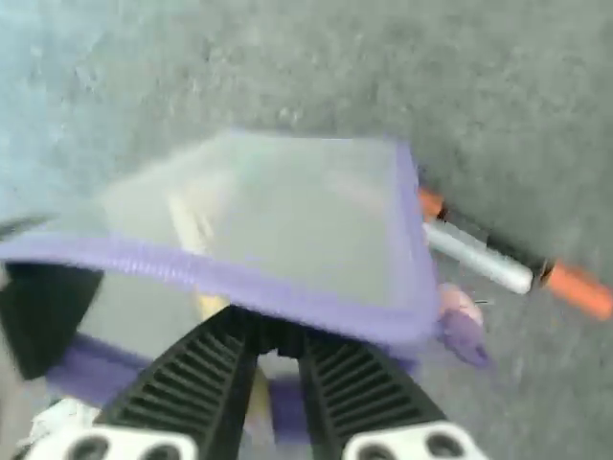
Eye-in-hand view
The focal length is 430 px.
Distance from the pen at (x=479, y=257) to the spot at pixel (x=446, y=29)? Answer in cm. Leave out the unit.
Answer:
14
How far does the spot at pixel (x=575, y=231) lie from the point of view of this shot? Answer in cm. Leave out the unit.
Answer:
26
Can you tell how far the pen at (x=479, y=257) is from the camera? Answer in cm. Leave out the unit.
Answer:
27
What's the distance between the spot at pixel (x=452, y=225) and the spot at pixel (x=532, y=317)? Answer in cm. Leave out the unit.
Answer:
7
Find the depth of the spot at pixel (x=490, y=371). Answer in cm. Leave out the unit.
Answer:
27
Please estimate how far the spot at pixel (x=583, y=92) lies from the spot at pixel (x=575, y=231). Answer in cm. Leave out the unit.
Answer:
8
Estimate the camera's range to the spot at pixel (x=452, y=225). Answer in cm. Leave out the unit.
Answer:
27
